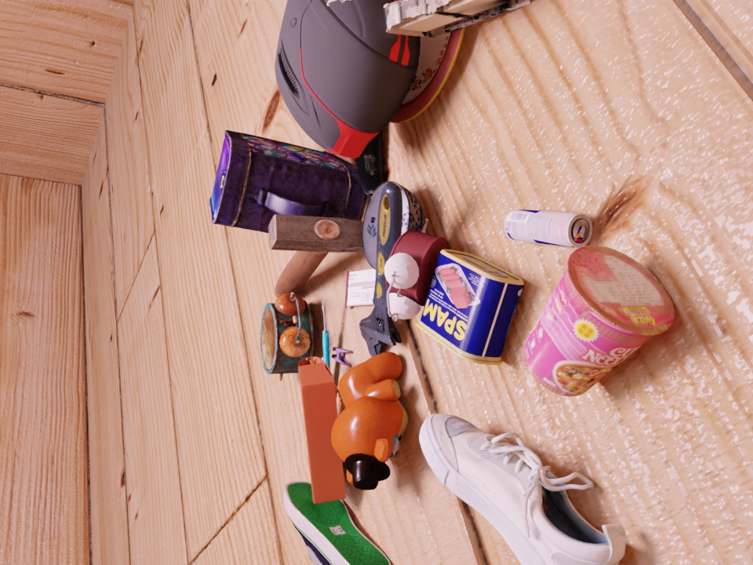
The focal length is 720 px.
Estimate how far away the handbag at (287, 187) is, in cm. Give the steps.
Edge pixels: (215, 175), (363, 205)
Physical size ≈ 22.5 cm
Apparent size = √((363 - 215)² + (205 - 175)²) = 151 px
Depth = focal length · physical size / apparent size = 720 · 22.5 / 151 = 107.3 cm
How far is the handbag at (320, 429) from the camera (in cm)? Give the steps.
Edge pixels: (313, 356), (329, 501)
Physical size ≈ 20.4 cm
Apparent size = √((329 - 313)² + (501 - 356)²) = 146 px
Depth = focal length · physical size / apparent size = 720 · 20.4 / 146 = 100.6 cm
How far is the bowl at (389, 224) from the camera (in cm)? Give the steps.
Edge pixels: (416, 197), (364, 254)
Physical size ≈ 9.9 cm
Apparent size = √((416 - 364)² + (254 - 197)²) = 77 px
Depth = focal length · physical size / apparent size = 720 · 9.9 / 77 = 92.6 cm
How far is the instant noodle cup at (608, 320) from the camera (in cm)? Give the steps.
Edge pixels: (529, 369), (654, 275)
Physical size ≈ 13.5 cm
Apparent size = √((654 - 529)² + (369 - 275)²) = 156 px
Depth = focal length · physical size / apparent size = 720 · 13.5 / 156 = 62.3 cm
